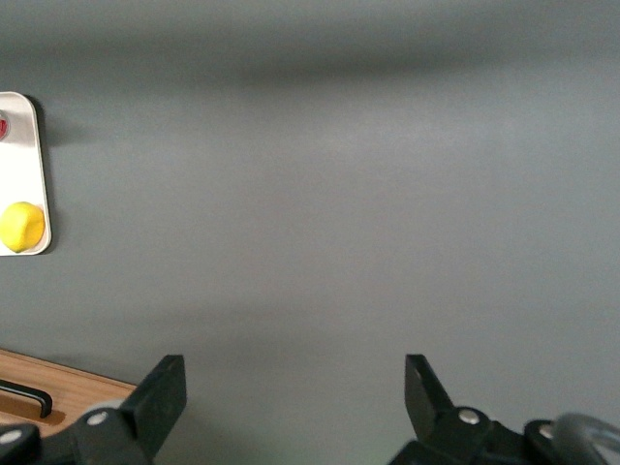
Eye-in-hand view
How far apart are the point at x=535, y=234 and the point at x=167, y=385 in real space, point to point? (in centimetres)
63.8 centimetres.
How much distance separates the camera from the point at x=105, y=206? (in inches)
24.6 inches.
